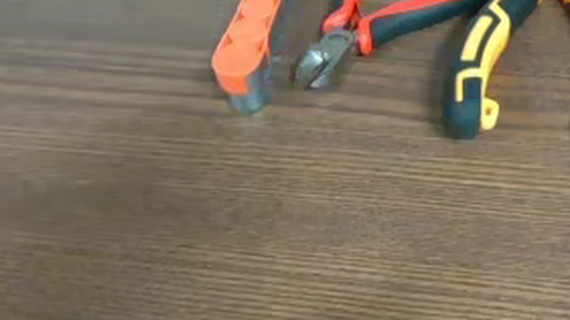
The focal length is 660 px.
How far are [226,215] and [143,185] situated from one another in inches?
1.45

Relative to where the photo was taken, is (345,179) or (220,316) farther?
(345,179)

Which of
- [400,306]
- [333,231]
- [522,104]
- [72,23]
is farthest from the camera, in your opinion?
[72,23]

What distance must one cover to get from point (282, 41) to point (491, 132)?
0.329ft

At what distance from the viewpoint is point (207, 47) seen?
29.5 centimetres

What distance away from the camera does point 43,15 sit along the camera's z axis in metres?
0.33

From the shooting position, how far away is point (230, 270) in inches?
8.78

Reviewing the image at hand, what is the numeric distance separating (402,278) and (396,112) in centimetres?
7.3

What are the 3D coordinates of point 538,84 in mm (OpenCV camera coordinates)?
(99, -30, 254)

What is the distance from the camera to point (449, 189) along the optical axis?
0.23 meters

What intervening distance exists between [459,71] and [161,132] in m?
0.12

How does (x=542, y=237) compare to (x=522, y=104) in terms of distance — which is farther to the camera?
(x=522, y=104)

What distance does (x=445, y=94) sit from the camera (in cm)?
23.8

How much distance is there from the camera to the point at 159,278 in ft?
0.74

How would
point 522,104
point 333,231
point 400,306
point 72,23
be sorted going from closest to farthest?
point 400,306
point 333,231
point 522,104
point 72,23

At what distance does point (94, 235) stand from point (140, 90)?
0.07 meters

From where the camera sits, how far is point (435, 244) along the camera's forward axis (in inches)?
8.55

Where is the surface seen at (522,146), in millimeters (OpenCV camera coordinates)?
(87, -5, 236)

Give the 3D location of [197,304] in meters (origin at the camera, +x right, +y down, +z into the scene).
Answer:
(-0.029, 0.048, 0.217)

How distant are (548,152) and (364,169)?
0.07 meters

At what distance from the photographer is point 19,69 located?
1.002 feet

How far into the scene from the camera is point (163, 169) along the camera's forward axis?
0.839 feet
